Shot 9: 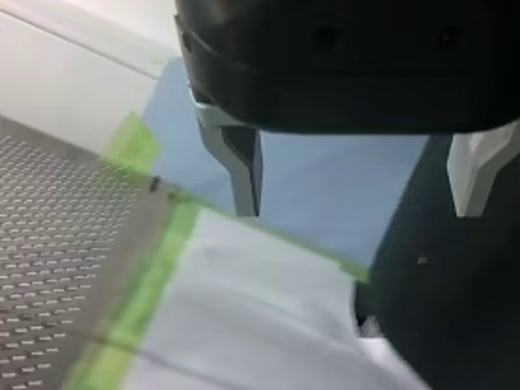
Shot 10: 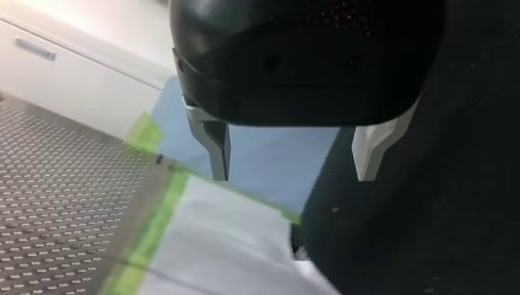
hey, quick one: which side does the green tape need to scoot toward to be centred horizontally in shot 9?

right

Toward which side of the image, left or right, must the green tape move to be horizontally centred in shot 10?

right

